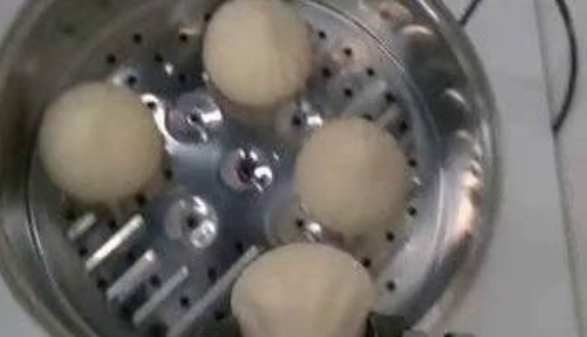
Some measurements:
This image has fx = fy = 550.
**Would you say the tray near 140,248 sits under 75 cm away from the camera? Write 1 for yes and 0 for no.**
1

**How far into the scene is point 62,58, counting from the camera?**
36.8 cm

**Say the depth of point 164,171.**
37.1 cm

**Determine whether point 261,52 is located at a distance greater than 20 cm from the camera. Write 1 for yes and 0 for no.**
1

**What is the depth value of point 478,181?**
33.4 cm

